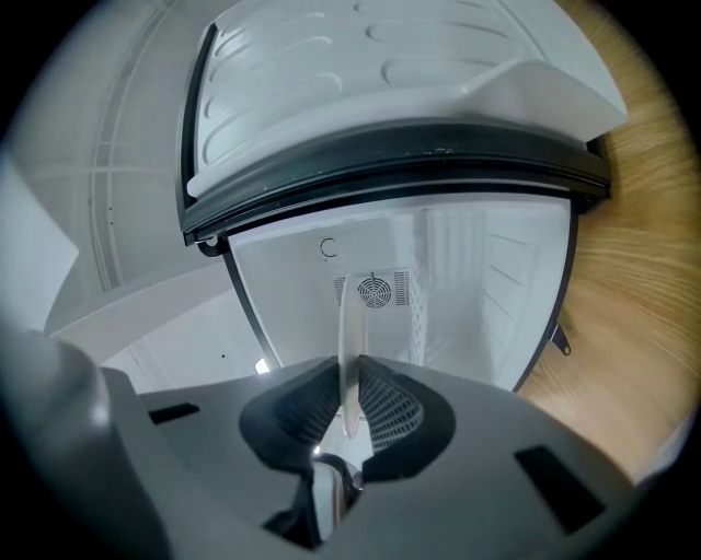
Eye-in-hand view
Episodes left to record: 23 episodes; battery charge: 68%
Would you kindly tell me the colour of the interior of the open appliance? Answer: The interior of the open appliance is white.
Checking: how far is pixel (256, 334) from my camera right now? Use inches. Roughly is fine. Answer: 9 inches
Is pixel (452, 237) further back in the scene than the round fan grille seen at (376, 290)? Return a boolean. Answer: false
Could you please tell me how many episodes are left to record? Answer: There are 23 episodes left to record.
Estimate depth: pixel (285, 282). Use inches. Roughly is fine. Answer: 11 inches
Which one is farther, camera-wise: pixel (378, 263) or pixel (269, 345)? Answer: pixel (378, 263)
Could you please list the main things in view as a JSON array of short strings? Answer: ["open appliance with a white interior", "appliance door or lid", "round fan grille", "gripper fingers", "wooden surface", "thin pale object between the gripper fingers"]
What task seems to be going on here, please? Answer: Putting an object into or taking it out of an open fridge-like appliance
